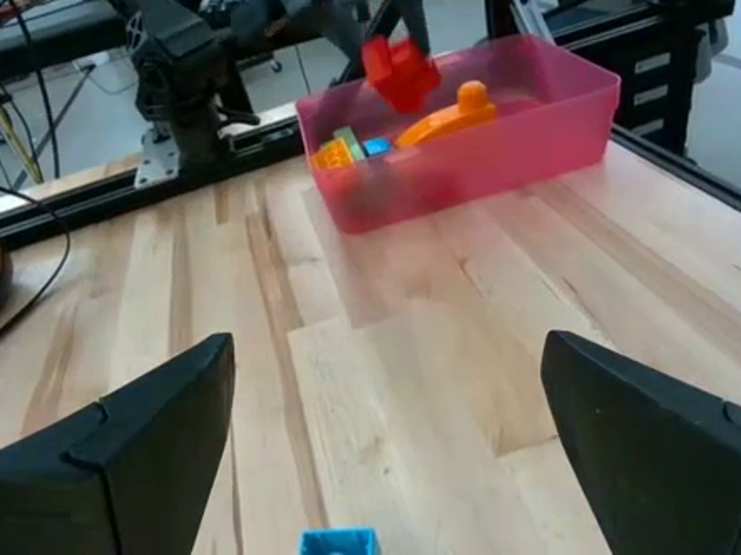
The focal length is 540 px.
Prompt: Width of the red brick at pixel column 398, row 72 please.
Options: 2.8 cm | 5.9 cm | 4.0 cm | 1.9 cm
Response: 4.0 cm

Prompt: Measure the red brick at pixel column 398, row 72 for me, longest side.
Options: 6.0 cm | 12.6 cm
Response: 6.0 cm

